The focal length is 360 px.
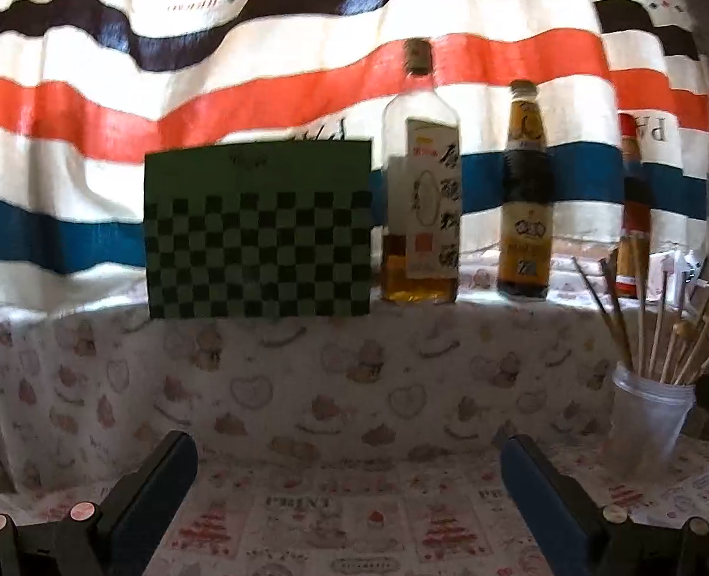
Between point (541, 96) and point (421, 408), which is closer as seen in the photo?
point (421, 408)

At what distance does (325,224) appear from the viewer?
25.5 centimetres

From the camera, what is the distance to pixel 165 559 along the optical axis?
0.165 meters

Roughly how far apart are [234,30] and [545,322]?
412mm

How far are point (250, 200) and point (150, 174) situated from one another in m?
0.085

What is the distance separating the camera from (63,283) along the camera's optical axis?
0.282 m

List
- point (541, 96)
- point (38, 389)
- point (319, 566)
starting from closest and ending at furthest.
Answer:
point (319, 566) < point (38, 389) < point (541, 96)

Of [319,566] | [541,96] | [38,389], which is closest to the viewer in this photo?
[319,566]

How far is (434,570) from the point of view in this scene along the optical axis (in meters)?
0.174

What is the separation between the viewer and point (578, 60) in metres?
0.279

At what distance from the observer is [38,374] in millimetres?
265

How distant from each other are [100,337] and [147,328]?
0.057 meters

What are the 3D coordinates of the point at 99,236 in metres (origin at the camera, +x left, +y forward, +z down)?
(0.248, 0.288, -0.058)

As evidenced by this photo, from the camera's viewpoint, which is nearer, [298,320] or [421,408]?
[298,320]

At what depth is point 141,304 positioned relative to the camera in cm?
28.5

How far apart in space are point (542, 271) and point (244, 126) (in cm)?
34.5

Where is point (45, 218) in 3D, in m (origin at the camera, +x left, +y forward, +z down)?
(0.311, 0.264, -0.083)

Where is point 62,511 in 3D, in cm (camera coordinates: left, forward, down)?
(27.3, 20.3, 19.7)

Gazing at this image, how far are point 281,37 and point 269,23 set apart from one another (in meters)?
0.021

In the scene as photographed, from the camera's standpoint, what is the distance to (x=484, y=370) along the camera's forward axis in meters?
0.309

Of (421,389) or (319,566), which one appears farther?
(421,389)

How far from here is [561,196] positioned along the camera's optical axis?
0.336 meters

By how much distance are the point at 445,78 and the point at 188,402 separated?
1.309 feet
